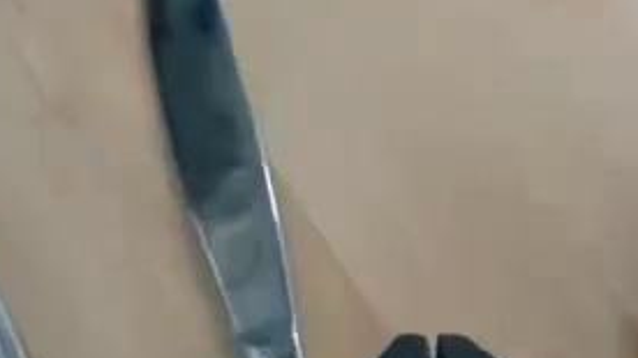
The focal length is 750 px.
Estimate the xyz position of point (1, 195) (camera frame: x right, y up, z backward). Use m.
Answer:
(-0.075, -0.004, -0.185)

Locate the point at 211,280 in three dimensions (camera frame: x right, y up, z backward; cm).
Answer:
(-2.5, -2.4, -17.6)

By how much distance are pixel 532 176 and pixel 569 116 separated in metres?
0.018

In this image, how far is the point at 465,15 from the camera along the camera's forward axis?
0.193m

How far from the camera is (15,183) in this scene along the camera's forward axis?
18.5 cm

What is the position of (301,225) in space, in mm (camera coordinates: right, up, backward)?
(-4, -11, -179)

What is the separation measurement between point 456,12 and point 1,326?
13.3 centimetres

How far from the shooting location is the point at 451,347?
0.097 meters

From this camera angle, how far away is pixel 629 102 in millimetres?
184

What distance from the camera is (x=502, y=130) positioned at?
0.601 ft

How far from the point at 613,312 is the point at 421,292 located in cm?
4.5

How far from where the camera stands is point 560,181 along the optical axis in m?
0.179

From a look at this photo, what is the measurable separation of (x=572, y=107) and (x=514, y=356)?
0.209 feet

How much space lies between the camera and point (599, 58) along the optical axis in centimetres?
18.8

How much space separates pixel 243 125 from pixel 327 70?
1.00 inches

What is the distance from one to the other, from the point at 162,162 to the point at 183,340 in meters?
0.043

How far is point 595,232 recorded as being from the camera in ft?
0.572

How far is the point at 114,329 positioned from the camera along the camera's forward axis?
17.4 cm
